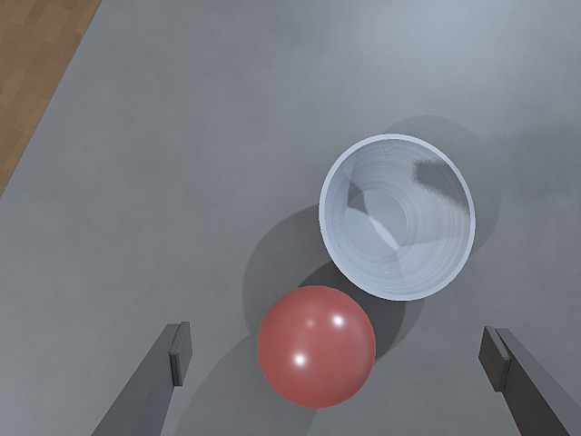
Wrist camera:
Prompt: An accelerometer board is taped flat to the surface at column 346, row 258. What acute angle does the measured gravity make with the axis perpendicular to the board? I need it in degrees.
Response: 57

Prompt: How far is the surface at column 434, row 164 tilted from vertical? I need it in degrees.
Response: 28

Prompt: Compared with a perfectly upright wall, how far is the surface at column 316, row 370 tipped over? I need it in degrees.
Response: 67

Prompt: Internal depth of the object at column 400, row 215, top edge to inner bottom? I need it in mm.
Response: 37

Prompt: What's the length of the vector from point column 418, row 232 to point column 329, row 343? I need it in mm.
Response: 116

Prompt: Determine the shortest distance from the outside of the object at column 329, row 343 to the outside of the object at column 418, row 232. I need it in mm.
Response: 7

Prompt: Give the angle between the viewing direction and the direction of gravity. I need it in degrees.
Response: 15

